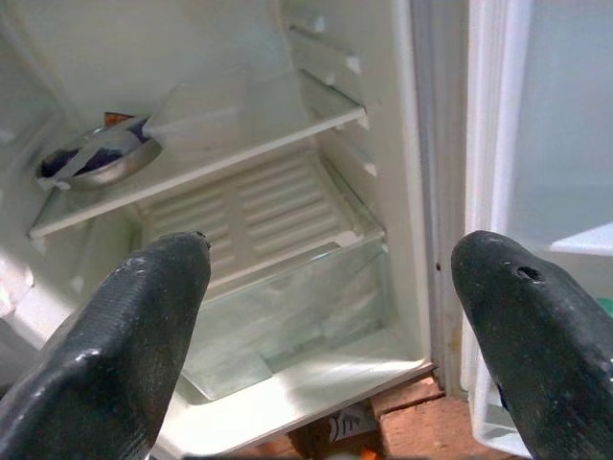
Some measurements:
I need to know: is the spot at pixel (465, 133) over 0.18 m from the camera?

yes

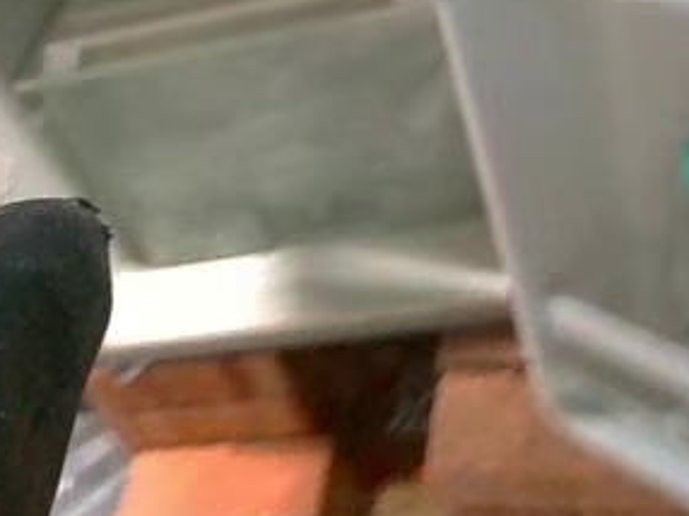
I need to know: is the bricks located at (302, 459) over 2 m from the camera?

no

